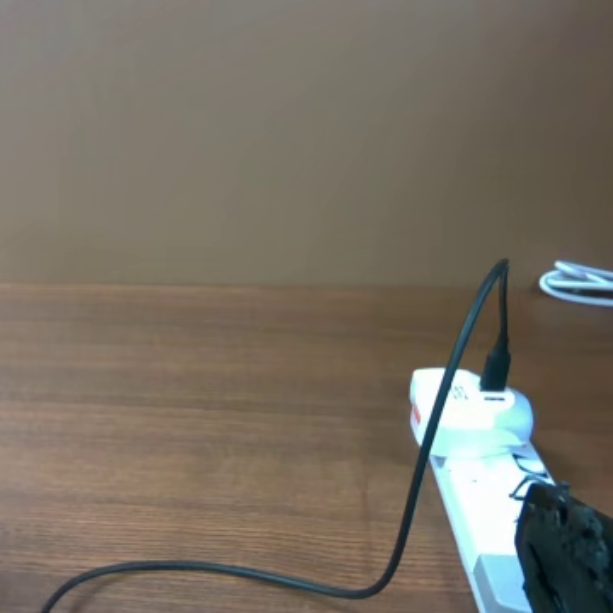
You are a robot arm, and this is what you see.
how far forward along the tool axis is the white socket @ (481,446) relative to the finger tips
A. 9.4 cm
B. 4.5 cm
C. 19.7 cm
C.
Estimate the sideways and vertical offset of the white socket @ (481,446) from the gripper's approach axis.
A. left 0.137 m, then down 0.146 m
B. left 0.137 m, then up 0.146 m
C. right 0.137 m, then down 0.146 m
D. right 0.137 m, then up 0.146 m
C.
